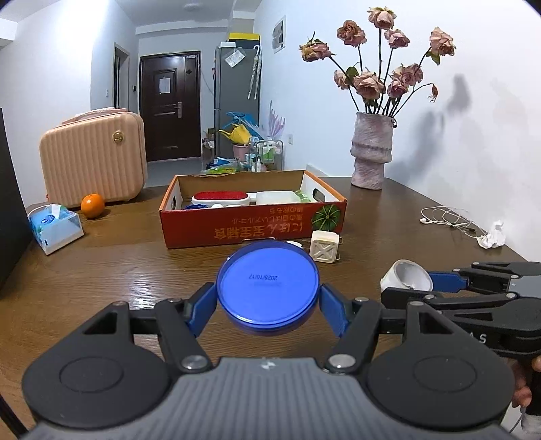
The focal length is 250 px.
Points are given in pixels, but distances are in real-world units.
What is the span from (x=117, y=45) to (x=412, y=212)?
3966 mm

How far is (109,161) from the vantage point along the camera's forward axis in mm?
532

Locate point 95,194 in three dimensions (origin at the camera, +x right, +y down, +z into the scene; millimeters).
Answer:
(-459, -83, 552)

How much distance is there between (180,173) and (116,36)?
244.5cm

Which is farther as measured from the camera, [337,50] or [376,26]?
[337,50]

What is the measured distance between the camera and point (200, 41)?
144.52 inches

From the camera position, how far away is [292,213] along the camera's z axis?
0.430 metres

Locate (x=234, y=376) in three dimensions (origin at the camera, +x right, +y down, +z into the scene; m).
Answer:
(-0.008, 0.036, 0.052)

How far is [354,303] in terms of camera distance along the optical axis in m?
0.102

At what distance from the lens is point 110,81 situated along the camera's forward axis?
2461 mm

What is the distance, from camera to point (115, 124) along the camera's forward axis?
500 mm

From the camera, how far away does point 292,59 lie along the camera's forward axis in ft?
5.848

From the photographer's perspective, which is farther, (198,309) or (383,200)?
(383,200)

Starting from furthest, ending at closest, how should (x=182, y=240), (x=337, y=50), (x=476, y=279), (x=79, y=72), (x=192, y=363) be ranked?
(x=79, y=72) > (x=337, y=50) > (x=182, y=240) > (x=476, y=279) > (x=192, y=363)

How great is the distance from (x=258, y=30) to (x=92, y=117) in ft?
10.330

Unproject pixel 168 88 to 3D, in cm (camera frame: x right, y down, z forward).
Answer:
(-188.3, -256.0, 397.5)

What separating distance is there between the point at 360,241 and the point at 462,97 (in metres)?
0.579

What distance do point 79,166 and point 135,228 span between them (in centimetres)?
26.3

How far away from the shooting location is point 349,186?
0.774m

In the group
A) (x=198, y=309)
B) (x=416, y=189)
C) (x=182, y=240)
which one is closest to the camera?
(x=198, y=309)

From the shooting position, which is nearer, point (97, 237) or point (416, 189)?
point (97, 237)

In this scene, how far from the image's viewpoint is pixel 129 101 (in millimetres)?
3467

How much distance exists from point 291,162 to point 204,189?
1.588 m
